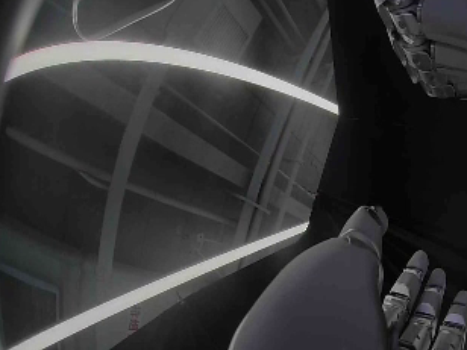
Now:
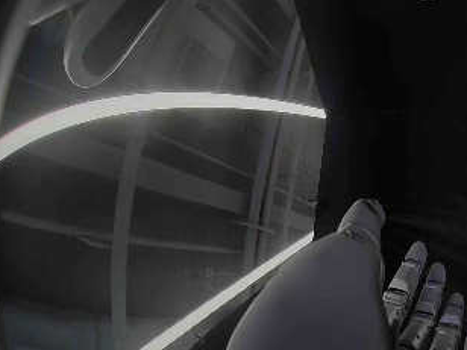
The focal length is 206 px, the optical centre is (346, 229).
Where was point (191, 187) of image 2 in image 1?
[196, 149]
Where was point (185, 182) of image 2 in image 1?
[191, 143]
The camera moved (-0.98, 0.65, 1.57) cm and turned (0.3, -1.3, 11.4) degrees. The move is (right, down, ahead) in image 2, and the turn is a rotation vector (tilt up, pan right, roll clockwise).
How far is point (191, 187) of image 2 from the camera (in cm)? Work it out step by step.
Same point in image 1: (196, 149)
Lens distortion: too large to triangulate
Depth ≈ 168.9 cm
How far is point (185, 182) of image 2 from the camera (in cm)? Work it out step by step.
Same point in image 1: (191, 143)
Lens distortion: too large to triangulate
Depth ≈ 163.2 cm
